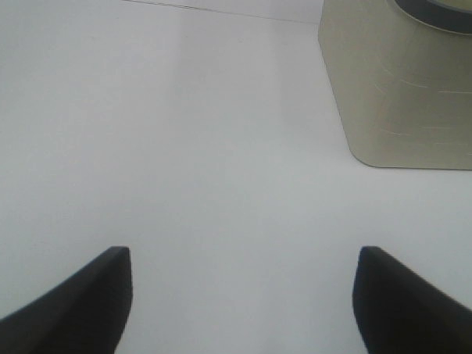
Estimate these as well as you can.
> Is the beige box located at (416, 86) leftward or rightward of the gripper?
right
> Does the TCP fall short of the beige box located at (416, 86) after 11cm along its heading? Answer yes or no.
yes
